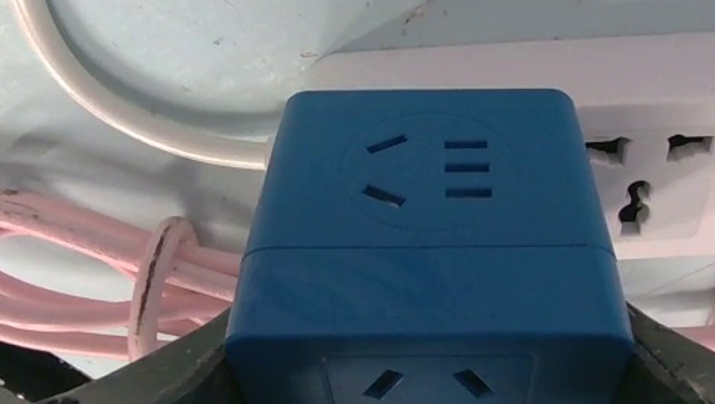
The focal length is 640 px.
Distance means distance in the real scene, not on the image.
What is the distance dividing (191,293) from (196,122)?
2.02 inches

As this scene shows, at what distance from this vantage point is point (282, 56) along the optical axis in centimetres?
15.9

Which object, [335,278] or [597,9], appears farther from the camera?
[597,9]

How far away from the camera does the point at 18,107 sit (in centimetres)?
17.6

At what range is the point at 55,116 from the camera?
0.580ft

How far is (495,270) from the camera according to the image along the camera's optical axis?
0.302 feet

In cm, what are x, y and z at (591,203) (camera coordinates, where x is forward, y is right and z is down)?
(9.9, 3.8, 0.0)

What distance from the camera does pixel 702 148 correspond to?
0.13 metres

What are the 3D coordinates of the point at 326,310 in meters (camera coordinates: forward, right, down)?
(0.092, -0.004, 0.015)

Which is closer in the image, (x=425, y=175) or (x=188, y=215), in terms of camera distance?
(x=425, y=175)

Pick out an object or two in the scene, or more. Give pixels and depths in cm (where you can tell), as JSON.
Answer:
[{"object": "blue plastic cube socket", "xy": [430, 292], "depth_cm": 9.1}, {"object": "pink cable", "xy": [52, 270]}]

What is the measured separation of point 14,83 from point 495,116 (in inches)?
4.94

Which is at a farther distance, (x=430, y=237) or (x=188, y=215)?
(x=188, y=215)

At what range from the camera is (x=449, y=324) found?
8.7 cm

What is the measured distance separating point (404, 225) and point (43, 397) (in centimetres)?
22.9

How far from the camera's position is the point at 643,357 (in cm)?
8.6

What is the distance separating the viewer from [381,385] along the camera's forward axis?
9.5 cm

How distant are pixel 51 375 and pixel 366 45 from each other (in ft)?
0.65
